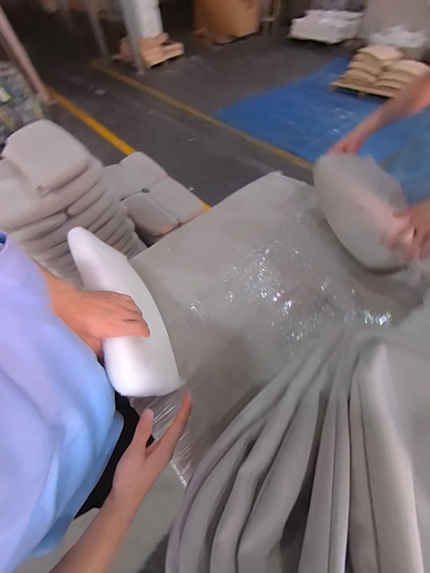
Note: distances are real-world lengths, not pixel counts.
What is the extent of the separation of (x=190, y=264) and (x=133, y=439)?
1.615 ft

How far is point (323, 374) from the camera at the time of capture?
32.2 centimetres

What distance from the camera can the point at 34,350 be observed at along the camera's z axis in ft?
0.720

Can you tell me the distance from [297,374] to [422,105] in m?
1.080

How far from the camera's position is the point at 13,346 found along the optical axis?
198mm

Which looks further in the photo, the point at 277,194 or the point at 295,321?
the point at 277,194

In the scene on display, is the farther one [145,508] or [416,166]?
[145,508]

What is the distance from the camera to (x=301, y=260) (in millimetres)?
680

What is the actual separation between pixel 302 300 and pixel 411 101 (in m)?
0.863

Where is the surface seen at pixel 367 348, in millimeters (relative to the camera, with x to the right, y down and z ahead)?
(228, 93, 307)

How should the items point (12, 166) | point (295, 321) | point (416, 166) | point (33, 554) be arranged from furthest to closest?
point (12, 166) > point (416, 166) > point (295, 321) > point (33, 554)

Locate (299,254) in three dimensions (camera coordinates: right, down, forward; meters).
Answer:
(0.283, -0.107, 0.689)

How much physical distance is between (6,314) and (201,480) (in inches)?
12.57

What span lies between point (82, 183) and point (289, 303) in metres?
0.861

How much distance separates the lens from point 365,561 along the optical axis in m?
0.215

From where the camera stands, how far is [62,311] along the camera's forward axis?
1.020 ft

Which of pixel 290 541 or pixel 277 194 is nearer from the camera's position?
pixel 290 541

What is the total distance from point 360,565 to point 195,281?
23.04 inches

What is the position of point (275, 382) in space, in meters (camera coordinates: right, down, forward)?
(0.104, 0.164, 0.353)

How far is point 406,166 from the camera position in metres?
0.663

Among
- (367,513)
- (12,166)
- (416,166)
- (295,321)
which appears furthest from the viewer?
(12,166)

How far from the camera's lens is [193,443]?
1.483 feet

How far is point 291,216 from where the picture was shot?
2.551 ft
